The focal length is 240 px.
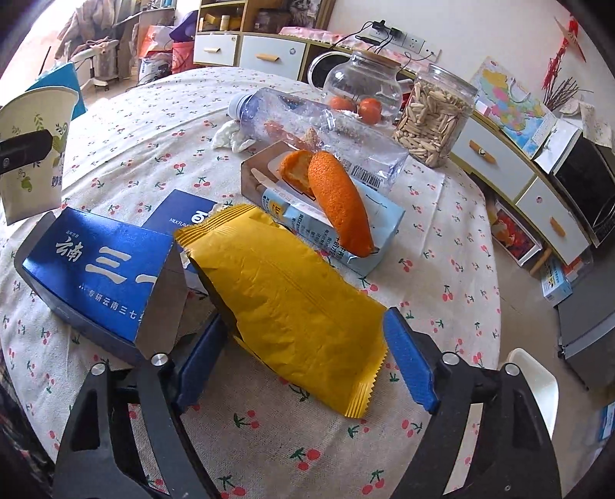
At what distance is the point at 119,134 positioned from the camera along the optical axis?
0.207m

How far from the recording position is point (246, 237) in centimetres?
11.5

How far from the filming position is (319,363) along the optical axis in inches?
4.00

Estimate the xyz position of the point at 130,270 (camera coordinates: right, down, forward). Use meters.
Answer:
(-0.080, 0.009, 0.085)

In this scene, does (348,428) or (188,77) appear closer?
(348,428)

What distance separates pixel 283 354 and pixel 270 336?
0.010 metres

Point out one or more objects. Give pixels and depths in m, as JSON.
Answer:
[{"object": "yellow wrapper", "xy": [292, 303], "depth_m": 0.107}]

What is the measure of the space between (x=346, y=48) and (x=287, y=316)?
1.005m

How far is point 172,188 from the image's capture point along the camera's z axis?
174 millimetres

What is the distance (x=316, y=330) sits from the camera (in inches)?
4.21

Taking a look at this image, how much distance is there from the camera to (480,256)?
22.2cm

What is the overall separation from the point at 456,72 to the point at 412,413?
1192 mm

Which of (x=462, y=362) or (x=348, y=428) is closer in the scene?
(x=462, y=362)

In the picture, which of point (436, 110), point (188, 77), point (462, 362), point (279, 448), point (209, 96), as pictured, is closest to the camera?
point (462, 362)

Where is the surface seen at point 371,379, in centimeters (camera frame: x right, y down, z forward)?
(3.3, 6.8, 10.8)

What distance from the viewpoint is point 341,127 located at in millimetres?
181

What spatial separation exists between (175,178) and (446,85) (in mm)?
353

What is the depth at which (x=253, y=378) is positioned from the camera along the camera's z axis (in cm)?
10.6
